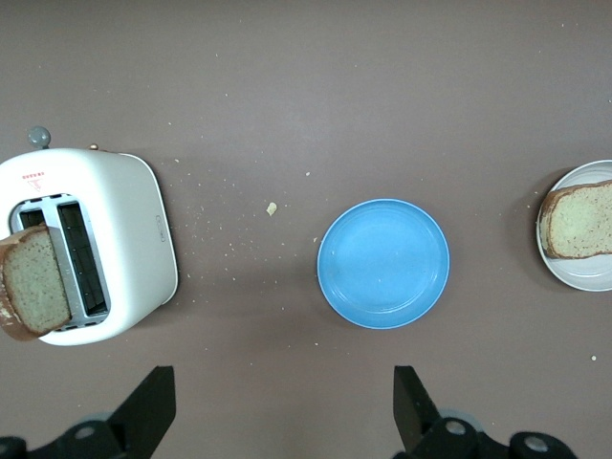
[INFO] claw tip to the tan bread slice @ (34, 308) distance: 330 mm
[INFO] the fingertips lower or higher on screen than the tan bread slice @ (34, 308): Lower
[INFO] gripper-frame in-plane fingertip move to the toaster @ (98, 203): Left 218 mm, then up 74 mm
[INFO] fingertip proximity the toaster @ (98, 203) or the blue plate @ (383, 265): The toaster
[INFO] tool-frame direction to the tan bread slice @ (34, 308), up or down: Down
